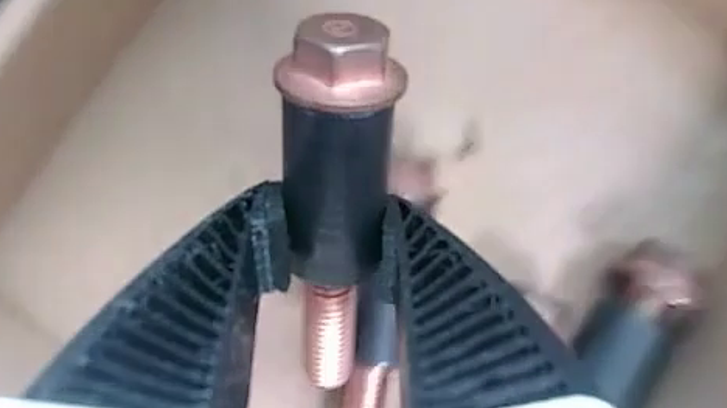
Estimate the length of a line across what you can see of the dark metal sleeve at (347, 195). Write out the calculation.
Actual size ≈ 1.8 cm
Opposite edges: (282, 192), (386, 198)
Size in the image = √((386 − 282)² + (198 − 192)²) = 104 px
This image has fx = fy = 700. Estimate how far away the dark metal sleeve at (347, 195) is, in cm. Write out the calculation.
Distance = focal length × actual size / size in the image = 700 × 1.8 / 104 = 12.1 cm
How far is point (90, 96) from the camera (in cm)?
16.3
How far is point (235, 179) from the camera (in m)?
0.163
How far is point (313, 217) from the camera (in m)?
0.122
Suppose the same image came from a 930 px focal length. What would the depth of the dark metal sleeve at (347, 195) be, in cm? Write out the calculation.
Distance = focal length × actual size / size in the image = 930 × 1.8 / 104 = 16.1 cm
